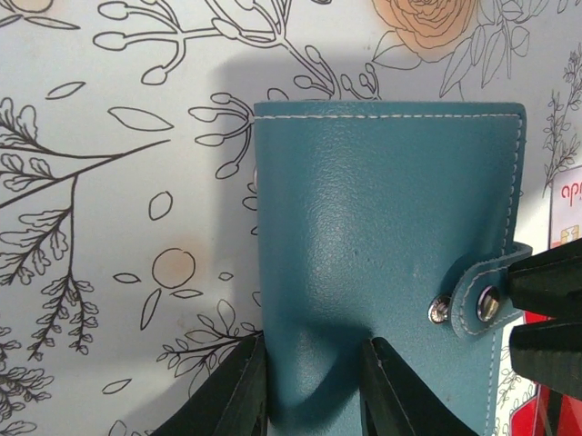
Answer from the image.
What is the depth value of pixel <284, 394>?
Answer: 8.7 centimetres.
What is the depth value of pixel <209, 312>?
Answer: 9.1 centimetres.
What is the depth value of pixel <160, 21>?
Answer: 7.5 centimetres.
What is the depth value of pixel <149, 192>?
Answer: 8.0 centimetres.
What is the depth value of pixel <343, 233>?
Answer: 8.2 centimetres.
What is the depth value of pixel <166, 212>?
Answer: 8.3 centimetres.
